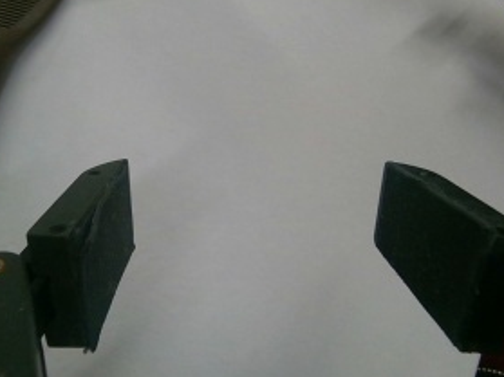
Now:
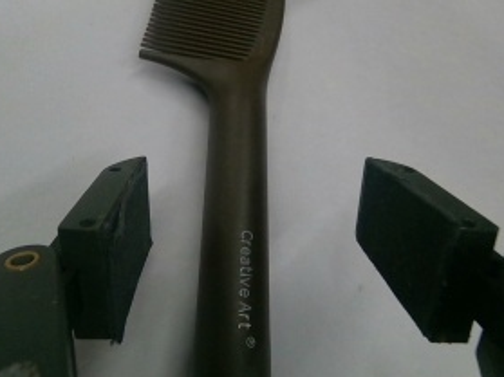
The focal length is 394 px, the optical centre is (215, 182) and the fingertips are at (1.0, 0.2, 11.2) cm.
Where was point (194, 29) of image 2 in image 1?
out of view
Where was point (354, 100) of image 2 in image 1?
[119, 74]
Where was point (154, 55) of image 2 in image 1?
out of view
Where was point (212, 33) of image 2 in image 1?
out of view
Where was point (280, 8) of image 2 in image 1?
out of view
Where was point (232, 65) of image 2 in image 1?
out of view
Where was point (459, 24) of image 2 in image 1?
[243, 30]
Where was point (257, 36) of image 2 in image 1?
[26, 13]
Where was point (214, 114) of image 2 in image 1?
out of view
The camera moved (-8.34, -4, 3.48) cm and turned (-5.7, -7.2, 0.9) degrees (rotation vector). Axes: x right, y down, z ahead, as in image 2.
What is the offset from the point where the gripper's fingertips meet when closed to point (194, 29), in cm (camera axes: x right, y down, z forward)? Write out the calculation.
In image 1: out of view, so can't triangulate
Depth: about 14.5 cm
Right of the camera = (x - centre x) * depth / focal length = (194 - 215) * 14.5 / 394 = -0.8 cm
Down from the camera = (y - centre y) * depth / focal length = (29 - 182) * 14.5 / 394 = -5.6 cm
Offset = (right, down, depth) - fingertips = (-0.8, -5.6, 14.5) - (1.0, 0.2, 11.2) = (-1.8, -5.8, 3.3) cm
If I closed now, would that point be between the fingertips? no
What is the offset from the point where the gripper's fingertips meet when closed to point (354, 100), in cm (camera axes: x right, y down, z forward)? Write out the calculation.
In image 1: (119, 74)
Lens distortion: small
Corrected for the turn = (119, 74) rotated by (5.7, 7.2, -0.9) degrees = (166, 35)
Shift in x = 166 - 354 = -188 px
Pixels from centre = 166 - 215 = -49 px
Depth = (focal length * move right - pixels from centre * move ahead) / shift = (394 * (-8.34) - (-49) * 3.48) / (-188) = (-3285.96 - (-170.52)) / (-188) = -3115.44 / (-188) = 16.6 cm
Right of the camera = (x - centre x) * depth / focal length = (354 - 215) * 16.6 / 394 = 5.9 cm
Down from the camera = (y - centre y) * depth / focal length = (100 - 182) * 16.6 / 394 = -3.5 cm
Offset = (right, down, depth) - fingertips = (5.9, -3.5, 16.6) - (1.0, 0.2, 11.2) = (4.9, -3.7, 5.4) cm
If I closed now, would that point be between the fingertips? no
